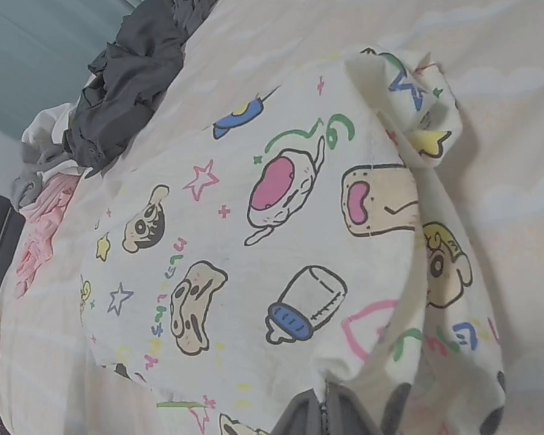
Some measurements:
Tell me the distance from the viewpoint to the spot at pixel 471,217. Use cm. Return JSON. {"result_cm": 12.7}
what depth is the spot at pixel 64,399 at
Use cm. Return JSON. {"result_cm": 32.0}
camera to the spot at pixel 511,11 distance pls
Use cm. Return JSON. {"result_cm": 14.6}
Where along the depth axis is the spot at pixel 424,154, counting from the camera in cm? Return JSON. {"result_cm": 12.1}
Measure how far the spot at pixel 471,217 and the spot at pixel 126,265 are from each other. Use cm. Return JSON. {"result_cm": 20.7}
Need depth of the spot at pixel 126,265 from the camera. Use cm. Return JSON. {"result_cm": 20.4}
